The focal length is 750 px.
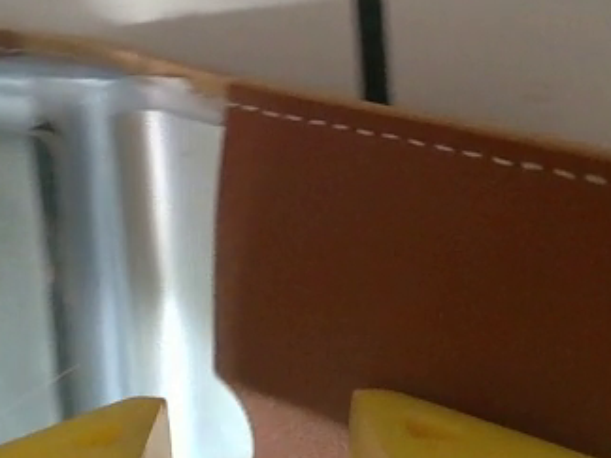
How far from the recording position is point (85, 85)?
0.320 feet

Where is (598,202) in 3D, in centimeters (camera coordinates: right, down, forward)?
(3.0, -0.3, 7.8)

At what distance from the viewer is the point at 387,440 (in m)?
0.079

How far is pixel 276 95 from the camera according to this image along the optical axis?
89mm

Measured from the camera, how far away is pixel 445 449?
3.02 inches

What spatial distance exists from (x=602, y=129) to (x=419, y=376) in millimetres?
36

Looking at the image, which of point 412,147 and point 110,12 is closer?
point 412,147

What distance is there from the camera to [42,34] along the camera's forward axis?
111mm

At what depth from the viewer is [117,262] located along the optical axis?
0.107m

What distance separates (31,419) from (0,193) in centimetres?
3.9

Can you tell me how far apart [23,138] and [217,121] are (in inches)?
1.16

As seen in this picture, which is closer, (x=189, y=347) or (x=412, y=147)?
(x=412, y=147)

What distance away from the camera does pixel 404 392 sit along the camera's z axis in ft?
0.309

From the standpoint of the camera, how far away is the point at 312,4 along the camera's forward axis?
0.095 meters

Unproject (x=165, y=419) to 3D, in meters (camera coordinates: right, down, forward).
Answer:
(-0.017, 0.022, 0.089)

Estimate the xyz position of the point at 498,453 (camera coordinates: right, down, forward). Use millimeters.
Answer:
(19, 22, 76)

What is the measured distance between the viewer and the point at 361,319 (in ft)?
0.306

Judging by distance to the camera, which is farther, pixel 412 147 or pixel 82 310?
pixel 82 310

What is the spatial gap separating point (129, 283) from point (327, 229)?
0.034m

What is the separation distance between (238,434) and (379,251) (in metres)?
0.038
